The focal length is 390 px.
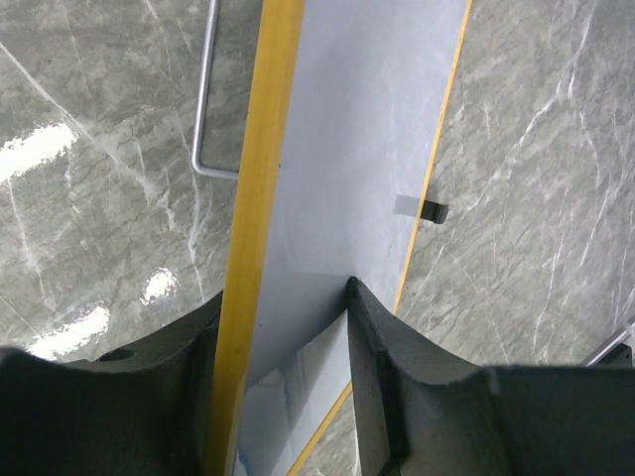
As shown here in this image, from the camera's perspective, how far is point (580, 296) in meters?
0.417

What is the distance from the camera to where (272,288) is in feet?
0.288

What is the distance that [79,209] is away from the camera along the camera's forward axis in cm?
19.7

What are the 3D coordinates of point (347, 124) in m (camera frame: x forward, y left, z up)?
(0.105, -0.009, 0.031)

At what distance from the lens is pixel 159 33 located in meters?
0.189

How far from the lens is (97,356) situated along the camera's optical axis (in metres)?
0.221

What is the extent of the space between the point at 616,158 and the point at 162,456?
0.461 m

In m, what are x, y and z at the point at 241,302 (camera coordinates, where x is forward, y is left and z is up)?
(0.079, 0.015, -0.013)

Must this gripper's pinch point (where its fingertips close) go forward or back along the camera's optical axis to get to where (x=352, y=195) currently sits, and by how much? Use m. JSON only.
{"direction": "back", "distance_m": 0.027}

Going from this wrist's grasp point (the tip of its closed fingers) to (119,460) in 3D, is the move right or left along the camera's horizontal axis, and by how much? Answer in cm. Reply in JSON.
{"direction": "left", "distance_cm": 2.2}

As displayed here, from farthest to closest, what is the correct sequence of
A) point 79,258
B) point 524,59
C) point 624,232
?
point 624,232
point 524,59
point 79,258

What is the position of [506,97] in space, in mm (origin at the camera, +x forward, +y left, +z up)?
(294, -146, 109)

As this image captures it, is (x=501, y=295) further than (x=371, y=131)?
Yes

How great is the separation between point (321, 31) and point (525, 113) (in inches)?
11.25

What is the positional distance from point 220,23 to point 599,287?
462mm

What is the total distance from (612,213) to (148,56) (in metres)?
0.448

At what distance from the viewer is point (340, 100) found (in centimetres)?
9.7

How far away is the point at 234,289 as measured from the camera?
0.258ft

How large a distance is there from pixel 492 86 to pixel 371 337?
0.874ft

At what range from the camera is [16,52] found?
0.169 metres

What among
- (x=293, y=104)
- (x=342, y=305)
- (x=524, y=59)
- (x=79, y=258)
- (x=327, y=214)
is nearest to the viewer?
(x=293, y=104)

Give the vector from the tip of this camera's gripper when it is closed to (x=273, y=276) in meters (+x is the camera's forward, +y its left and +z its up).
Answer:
(-0.063, 0.004, 0.010)

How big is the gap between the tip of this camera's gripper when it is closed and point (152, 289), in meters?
0.116

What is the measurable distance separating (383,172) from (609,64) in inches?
12.60

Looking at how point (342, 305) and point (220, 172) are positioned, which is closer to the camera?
point (342, 305)

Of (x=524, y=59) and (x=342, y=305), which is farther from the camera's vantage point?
(x=524, y=59)

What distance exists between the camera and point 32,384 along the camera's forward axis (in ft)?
0.121
